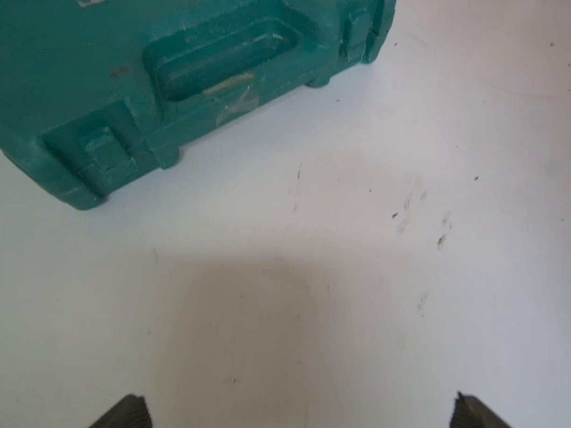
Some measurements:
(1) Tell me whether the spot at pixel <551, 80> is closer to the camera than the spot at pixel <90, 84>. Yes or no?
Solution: No
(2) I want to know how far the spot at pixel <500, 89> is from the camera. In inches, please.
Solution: About 9.6 inches
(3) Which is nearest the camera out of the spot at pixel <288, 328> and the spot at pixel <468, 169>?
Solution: The spot at pixel <288, 328>
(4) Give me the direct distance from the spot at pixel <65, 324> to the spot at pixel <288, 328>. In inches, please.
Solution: About 4.5 inches
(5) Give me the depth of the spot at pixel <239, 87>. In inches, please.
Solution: About 7.3 inches
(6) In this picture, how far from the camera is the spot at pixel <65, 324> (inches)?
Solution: About 6.4 inches
